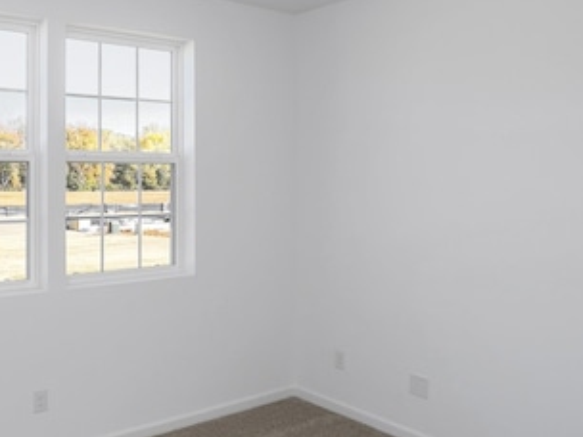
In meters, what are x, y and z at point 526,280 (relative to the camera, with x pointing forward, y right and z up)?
(3.33, 1.12, -0.29)

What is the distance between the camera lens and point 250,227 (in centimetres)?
410

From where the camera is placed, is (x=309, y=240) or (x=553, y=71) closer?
(x=553, y=71)

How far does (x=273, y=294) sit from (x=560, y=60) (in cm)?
219

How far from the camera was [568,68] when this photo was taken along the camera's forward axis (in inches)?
123

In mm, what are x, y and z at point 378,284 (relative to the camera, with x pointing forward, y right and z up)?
(3936, 501, -395)

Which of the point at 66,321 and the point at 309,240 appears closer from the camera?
the point at 66,321

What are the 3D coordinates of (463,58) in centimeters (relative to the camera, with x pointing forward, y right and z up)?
(350, 90, 88)

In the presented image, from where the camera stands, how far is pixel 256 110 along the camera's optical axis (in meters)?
4.07

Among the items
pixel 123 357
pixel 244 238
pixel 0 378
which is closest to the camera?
pixel 0 378

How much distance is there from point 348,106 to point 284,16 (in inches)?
31.9

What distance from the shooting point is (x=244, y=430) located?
3755 mm

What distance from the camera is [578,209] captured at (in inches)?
124

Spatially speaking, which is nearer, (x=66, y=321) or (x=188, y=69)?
(x=66, y=321)

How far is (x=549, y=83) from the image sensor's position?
3.19m

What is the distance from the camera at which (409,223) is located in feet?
12.4

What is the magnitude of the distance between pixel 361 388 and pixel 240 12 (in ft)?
8.29

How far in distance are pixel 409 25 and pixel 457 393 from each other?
2082 millimetres

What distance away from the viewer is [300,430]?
12.5ft

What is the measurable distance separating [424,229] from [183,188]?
1.44m

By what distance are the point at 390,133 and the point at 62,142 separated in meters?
1.96

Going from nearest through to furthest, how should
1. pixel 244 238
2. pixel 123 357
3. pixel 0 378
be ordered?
pixel 0 378 < pixel 123 357 < pixel 244 238

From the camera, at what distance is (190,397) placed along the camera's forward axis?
3777 millimetres
